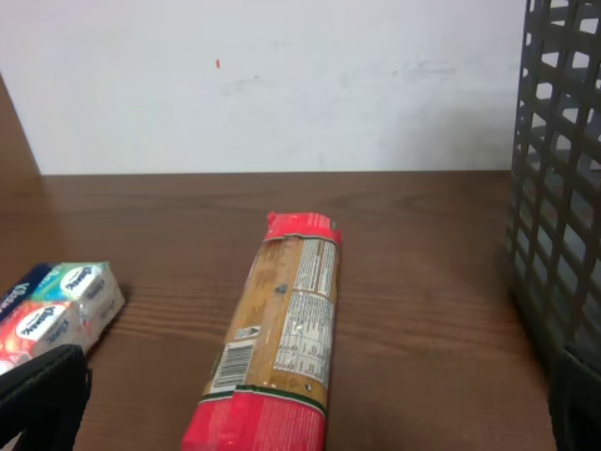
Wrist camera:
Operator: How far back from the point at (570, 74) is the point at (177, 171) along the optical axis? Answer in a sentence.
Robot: The point at (177, 171) is 17.0 inches farther back.
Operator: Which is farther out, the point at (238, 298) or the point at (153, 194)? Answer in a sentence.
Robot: That would be the point at (153, 194).
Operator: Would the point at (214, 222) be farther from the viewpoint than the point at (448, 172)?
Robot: No.
